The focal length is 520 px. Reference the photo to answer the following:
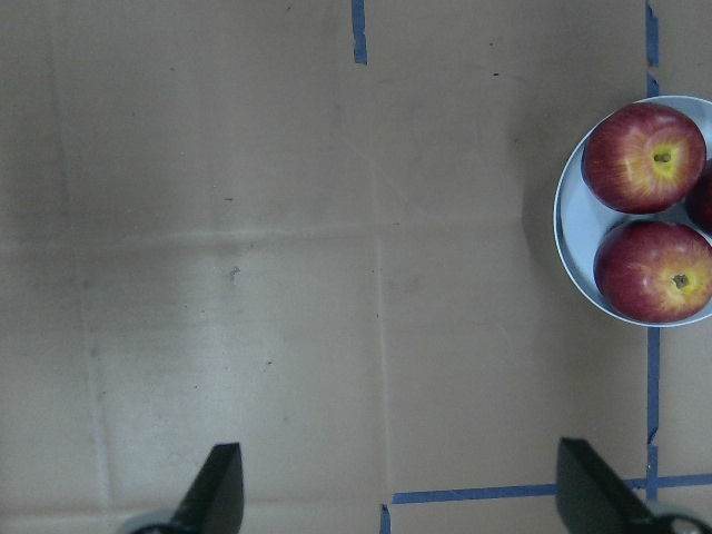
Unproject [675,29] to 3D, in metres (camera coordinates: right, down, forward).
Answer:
(0.255, -0.191, 0.410)

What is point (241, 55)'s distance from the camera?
1.347 ft

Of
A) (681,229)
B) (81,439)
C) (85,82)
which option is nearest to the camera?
(681,229)

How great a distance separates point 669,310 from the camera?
0.367 m

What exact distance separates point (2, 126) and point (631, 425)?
0.579 m

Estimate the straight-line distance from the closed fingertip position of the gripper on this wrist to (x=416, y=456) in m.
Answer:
0.305

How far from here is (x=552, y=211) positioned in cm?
42.4

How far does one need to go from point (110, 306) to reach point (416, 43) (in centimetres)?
32.9

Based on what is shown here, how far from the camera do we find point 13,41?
0.408m

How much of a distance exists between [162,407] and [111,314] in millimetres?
90

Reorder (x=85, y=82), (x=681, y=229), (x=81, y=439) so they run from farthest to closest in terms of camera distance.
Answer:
1. (x=81, y=439)
2. (x=85, y=82)
3. (x=681, y=229)

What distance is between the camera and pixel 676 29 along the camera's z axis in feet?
1.345

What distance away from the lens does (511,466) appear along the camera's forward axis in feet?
1.463

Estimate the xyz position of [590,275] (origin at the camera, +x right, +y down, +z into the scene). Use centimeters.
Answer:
(19.0, 0.5, 42.1)

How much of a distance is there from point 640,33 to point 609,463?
14.10 inches

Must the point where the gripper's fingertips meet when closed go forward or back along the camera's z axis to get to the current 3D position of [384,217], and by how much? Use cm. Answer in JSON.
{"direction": "forward", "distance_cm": 26.4}

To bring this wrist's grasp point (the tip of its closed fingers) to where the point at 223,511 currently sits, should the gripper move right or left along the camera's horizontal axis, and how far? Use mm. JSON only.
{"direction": "left", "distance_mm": 45}

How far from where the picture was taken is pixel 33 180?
1.375 ft

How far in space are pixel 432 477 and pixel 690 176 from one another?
0.309 metres

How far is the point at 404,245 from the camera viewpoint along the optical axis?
427mm

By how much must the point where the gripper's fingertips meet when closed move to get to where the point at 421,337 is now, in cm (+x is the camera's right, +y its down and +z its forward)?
(4.1, 0.0, 27.4)

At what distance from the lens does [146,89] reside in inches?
16.25

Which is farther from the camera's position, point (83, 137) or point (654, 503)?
point (654, 503)

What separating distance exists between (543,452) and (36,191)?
47.8 cm

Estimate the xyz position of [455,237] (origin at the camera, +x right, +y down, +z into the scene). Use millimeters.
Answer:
(81, -26, 426)

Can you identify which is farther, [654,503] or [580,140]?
[654,503]
